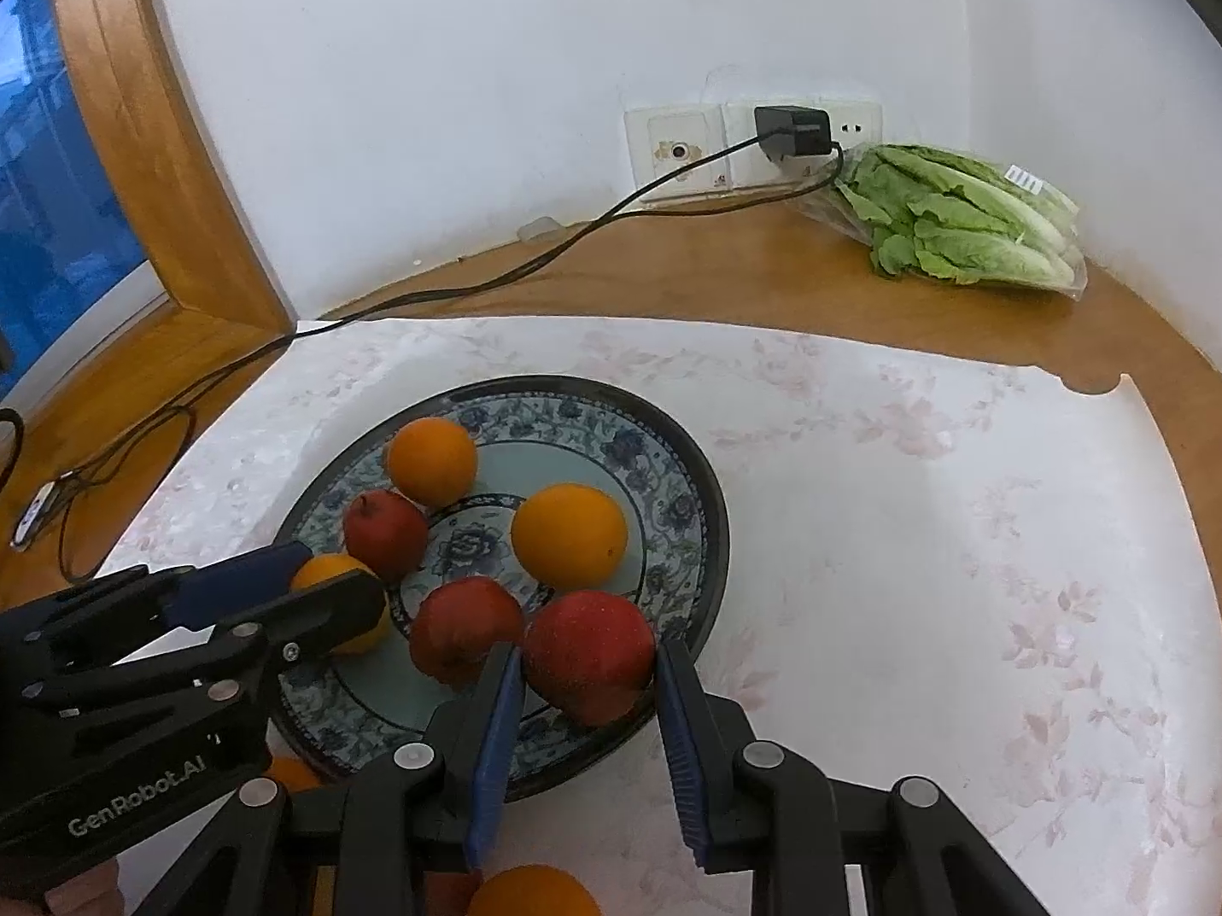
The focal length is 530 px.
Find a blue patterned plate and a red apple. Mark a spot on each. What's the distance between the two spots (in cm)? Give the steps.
Blue patterned plate: at (676, 477), depth ≈ 17.9 cm
Red apple: at (588, 656), depth ≈ 10.7 cm
Gap in the image plane ≈ 5.2 cm
Depth gap = 17.9 − 10.7 = 7.2 cm
Straight-line distance = √(gap in the image plane² + depth gap²) = √(5.2² + 7.2²) = 8.9 cm
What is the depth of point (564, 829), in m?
0.13
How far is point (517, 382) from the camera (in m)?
0.22
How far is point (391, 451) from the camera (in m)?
0.19
